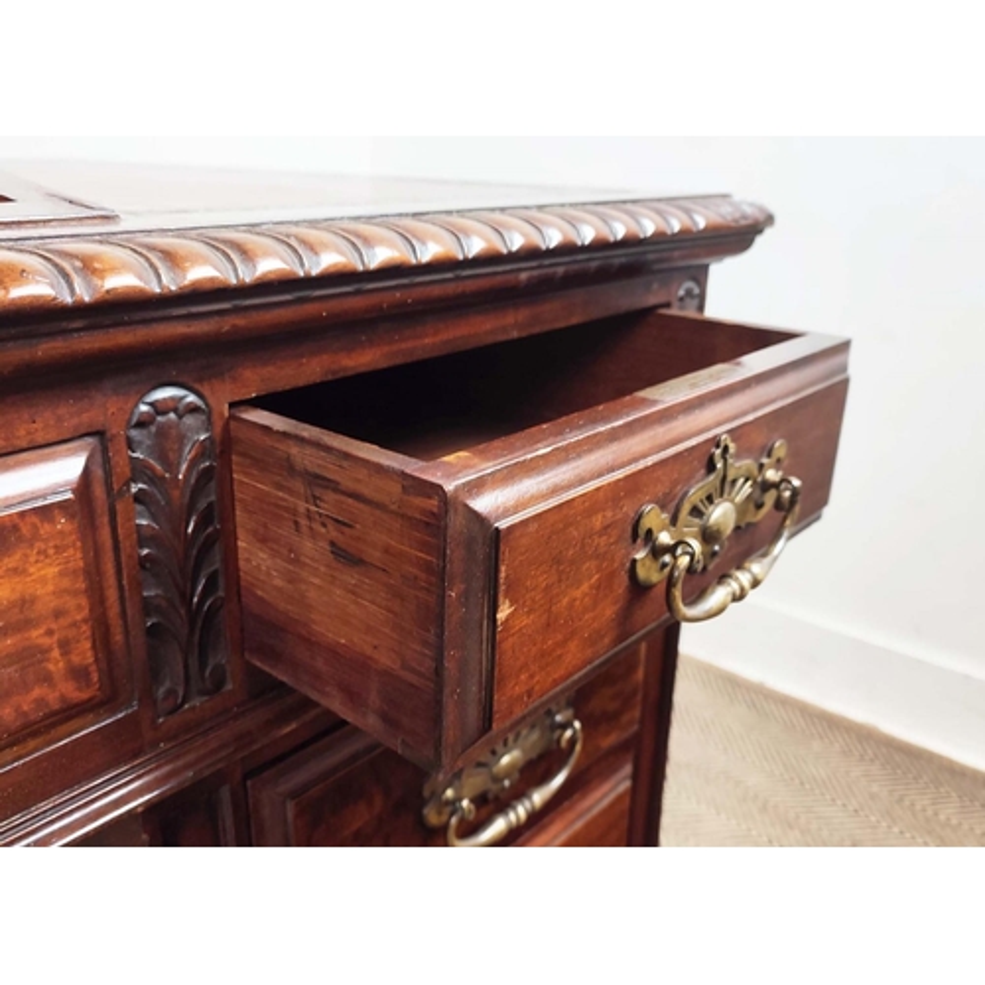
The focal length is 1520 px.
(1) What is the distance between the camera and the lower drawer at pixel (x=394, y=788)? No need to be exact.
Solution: 108 cm
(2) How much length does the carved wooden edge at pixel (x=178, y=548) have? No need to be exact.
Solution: 18 cm
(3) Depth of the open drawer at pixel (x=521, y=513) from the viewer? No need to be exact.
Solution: 80 cm
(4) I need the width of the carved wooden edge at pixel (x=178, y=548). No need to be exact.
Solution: 5 cm
